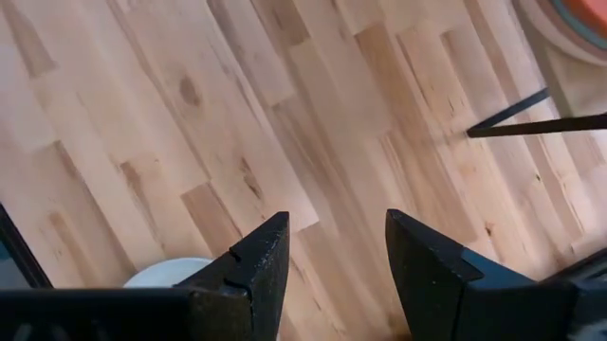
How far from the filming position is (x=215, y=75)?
351 mm

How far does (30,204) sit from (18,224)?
29mm

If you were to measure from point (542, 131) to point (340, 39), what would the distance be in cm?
22.1

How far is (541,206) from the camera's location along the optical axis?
1.245 ft

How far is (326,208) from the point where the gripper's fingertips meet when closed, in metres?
0.261

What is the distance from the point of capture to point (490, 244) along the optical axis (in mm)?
381

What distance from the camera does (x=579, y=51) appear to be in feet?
0.646

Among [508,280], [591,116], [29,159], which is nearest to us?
[508,280]

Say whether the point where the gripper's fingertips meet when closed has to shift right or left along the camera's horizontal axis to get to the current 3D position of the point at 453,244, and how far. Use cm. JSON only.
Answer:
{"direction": "right", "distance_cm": 2.6}

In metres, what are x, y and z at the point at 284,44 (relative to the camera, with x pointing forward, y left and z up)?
(0.352, 0.028, 0.147)

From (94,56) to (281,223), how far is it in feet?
1.224

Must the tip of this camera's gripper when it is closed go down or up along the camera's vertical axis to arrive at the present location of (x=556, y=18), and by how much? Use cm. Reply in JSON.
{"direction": "up", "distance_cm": 11.2}

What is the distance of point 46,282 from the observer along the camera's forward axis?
1.184ft

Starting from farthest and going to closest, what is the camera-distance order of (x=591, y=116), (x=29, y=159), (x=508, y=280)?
1. (x=29, y=159)
2. (x=591, y=116)
3. (x=508, y=280)

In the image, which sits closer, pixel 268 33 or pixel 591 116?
pixel 591 116

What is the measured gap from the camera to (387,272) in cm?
37.8

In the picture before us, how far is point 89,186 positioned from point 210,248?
6.19 inches

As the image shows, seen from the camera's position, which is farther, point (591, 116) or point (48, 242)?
point (48, 242)

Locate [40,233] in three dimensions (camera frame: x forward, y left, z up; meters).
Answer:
(0.356, 0.315, -0.073)

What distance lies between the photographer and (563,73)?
8.60 inches

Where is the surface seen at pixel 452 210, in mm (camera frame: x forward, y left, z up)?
(375, -176, -48)

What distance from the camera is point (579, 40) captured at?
0.616 feet

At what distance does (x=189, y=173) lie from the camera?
358 millimetres

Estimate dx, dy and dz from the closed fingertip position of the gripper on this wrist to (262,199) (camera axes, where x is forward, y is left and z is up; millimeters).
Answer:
(255, 66, -14)

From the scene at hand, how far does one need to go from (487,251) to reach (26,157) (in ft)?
1.838

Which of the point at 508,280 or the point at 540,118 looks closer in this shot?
the point at 508,280

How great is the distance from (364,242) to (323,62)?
0.219 metres
